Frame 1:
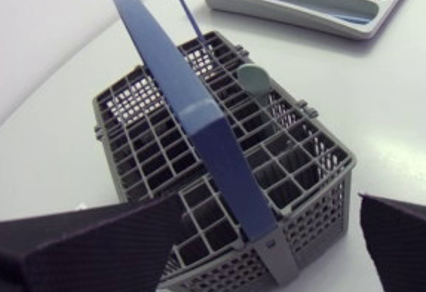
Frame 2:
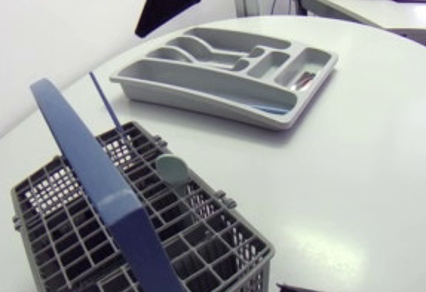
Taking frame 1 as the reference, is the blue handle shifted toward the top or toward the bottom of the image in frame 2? toward the bottom
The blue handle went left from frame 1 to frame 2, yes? yes
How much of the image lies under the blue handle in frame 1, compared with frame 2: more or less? more
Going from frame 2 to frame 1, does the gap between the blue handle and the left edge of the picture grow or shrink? grow
